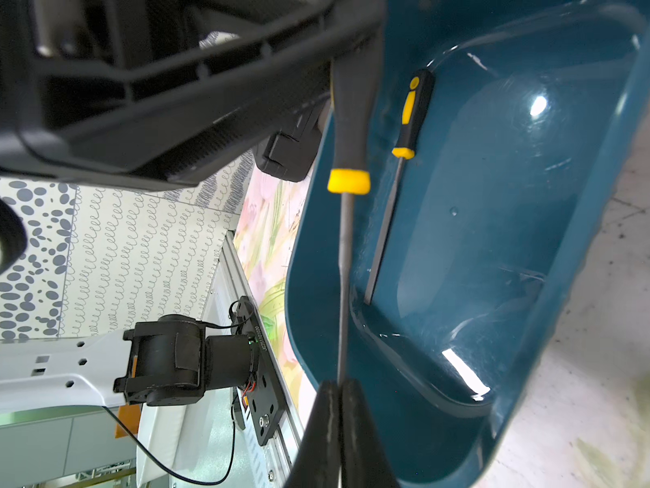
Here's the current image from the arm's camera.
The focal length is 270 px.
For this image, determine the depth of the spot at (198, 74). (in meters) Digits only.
0.062
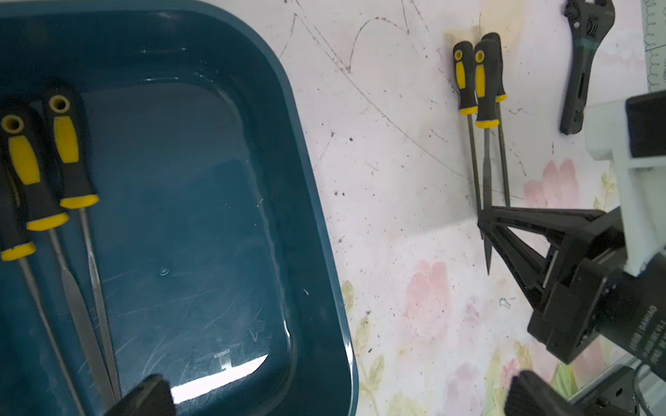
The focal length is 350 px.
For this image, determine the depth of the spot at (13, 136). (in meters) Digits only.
0.177
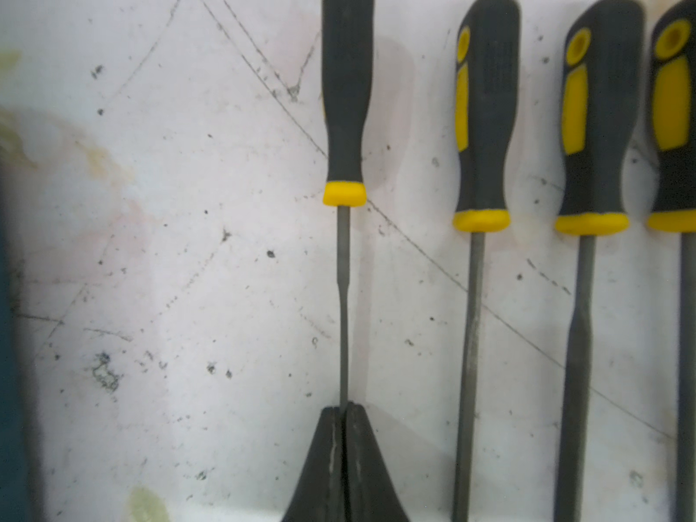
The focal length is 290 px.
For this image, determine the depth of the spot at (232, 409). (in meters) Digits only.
0.101
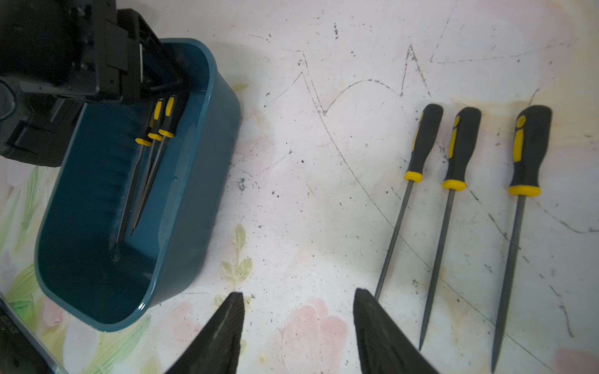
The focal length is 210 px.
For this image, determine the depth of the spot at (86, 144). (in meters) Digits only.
0.232
